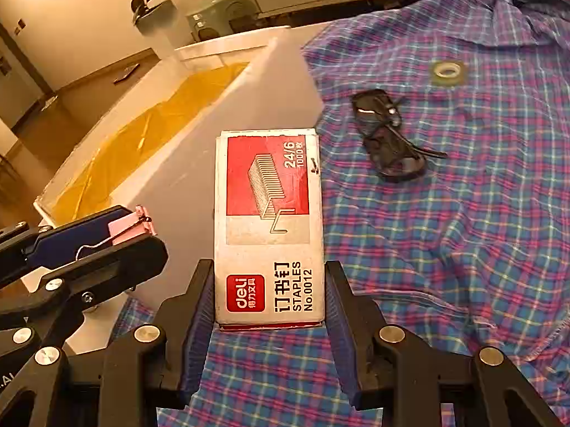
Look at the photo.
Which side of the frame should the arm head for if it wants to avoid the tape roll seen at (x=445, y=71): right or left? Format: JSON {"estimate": "left"}
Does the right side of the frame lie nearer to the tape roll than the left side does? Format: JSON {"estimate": "yes"}
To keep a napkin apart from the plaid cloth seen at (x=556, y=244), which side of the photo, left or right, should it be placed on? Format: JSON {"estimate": "left"}
